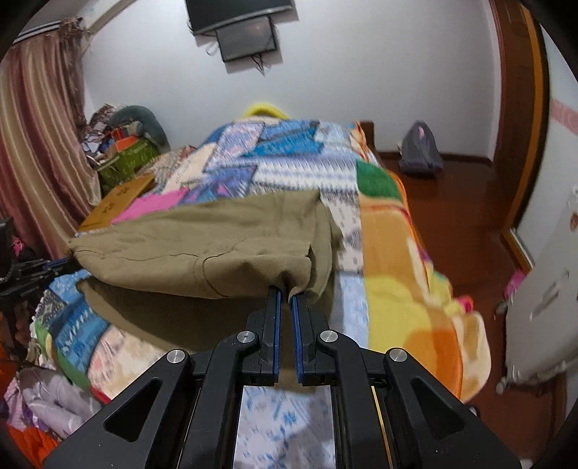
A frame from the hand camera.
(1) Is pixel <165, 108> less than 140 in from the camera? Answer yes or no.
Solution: Yes
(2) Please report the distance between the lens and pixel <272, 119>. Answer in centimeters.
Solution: Estimated at 88.4 cm.
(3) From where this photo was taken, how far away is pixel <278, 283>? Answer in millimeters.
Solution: Close to 126 mm.
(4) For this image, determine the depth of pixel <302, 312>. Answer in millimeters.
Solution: Depth: 97 mm.
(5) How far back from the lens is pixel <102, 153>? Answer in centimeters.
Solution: That's 135.3 cm.
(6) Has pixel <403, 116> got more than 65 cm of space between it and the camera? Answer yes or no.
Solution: Yes
